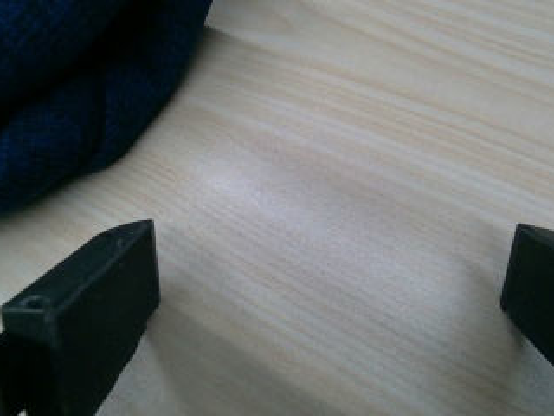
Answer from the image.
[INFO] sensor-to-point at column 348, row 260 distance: 105 mm.
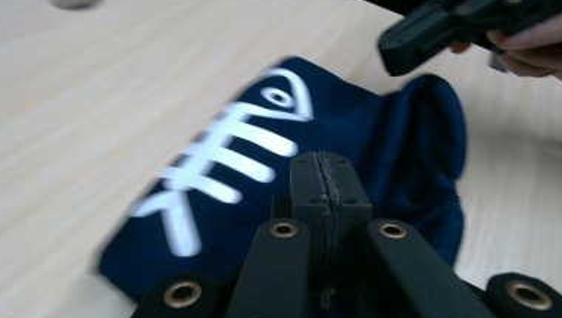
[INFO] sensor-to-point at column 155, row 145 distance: 241 mm.
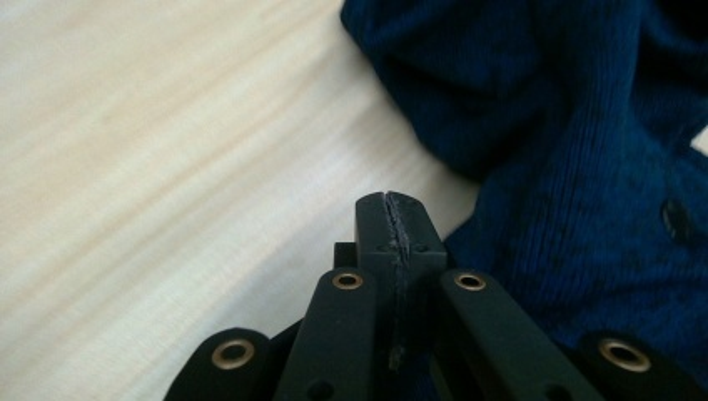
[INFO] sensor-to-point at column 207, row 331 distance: 132 mm.
